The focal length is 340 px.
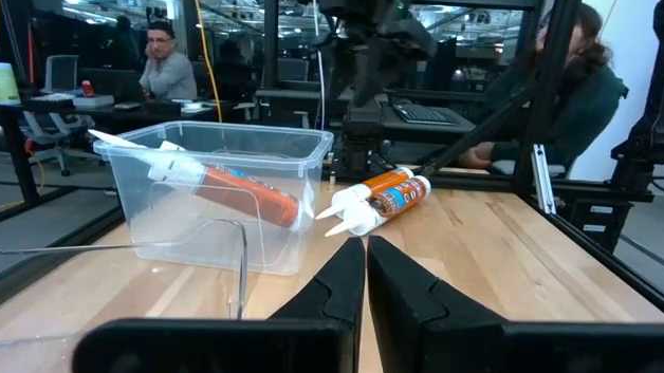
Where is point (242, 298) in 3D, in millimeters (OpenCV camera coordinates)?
(-96, 120, 364)

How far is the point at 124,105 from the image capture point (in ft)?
6.61

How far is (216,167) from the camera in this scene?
1.207 feet

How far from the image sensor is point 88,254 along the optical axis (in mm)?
437

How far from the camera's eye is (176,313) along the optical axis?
344 mm

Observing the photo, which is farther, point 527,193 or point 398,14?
point 527,193

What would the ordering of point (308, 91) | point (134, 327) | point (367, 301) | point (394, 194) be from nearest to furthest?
1. point (134, 327)
2. point (367, 301)
3. point (394, 194)
4. point (308, 91)

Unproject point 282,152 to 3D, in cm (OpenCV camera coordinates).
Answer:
(-7.6, -5.2, 53.2)

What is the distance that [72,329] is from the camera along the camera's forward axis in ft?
1.04

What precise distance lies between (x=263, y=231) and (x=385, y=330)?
13.48 inches

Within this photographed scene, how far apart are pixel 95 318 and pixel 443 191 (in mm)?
653

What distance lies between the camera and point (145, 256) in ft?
1.41

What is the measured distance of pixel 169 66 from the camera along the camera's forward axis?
2.54 m

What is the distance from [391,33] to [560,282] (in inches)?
15.26

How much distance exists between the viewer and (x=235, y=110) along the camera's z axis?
256.4 cm

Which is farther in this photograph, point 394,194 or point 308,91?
point 308,91

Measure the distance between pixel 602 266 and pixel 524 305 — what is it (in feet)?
0.66

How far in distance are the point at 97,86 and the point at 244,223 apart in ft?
7.42

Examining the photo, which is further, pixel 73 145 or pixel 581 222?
pixel 73 145

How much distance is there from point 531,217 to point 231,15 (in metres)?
3.34

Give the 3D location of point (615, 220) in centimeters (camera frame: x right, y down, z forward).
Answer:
(65.7, 7.8, 77.6)

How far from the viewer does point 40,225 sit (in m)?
1.95

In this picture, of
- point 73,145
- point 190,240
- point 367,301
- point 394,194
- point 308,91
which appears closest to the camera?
point 367,301
